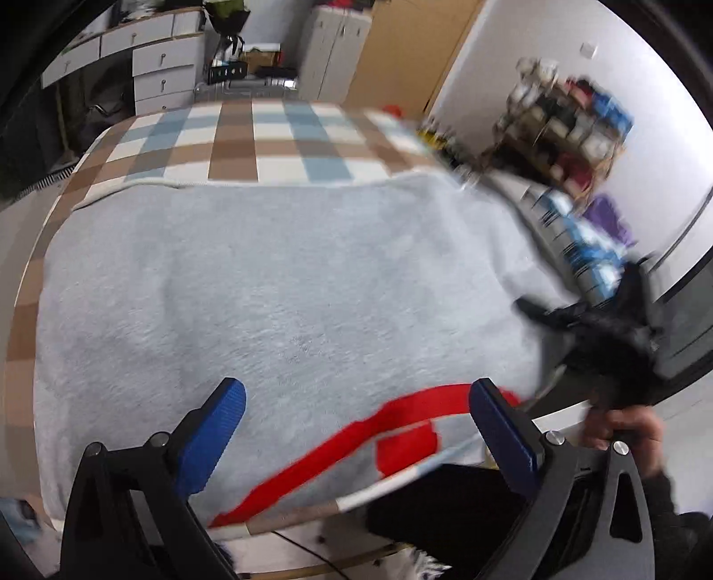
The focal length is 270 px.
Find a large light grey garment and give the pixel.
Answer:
(276, 285)

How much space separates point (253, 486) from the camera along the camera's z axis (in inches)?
4.73

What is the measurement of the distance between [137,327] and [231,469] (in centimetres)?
11.3

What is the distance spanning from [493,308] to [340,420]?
18.5cm

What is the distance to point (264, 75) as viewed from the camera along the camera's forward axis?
88.7cm

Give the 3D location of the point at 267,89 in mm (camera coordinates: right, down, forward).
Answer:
(-393, -963, 922)

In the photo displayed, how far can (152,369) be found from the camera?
0.137 metres

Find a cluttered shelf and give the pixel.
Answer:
(566, 120)

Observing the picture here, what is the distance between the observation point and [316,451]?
14.2 cm

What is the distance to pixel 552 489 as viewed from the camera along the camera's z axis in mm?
45

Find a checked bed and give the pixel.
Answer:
(240,133)

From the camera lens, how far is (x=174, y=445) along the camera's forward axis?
66 millimetres

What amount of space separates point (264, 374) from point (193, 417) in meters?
0.078

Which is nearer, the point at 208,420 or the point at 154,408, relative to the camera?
the point at 208,420

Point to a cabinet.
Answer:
(329,48)

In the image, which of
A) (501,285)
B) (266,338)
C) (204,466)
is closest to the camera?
(204,466)

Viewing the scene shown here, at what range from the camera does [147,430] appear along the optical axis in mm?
114

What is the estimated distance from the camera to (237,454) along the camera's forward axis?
0.127 meters

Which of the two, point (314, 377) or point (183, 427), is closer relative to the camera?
point (183, 427)

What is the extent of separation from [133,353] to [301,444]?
0.125 m

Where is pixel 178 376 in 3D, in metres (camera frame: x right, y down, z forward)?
(-0.108, 0.044, 0.141)
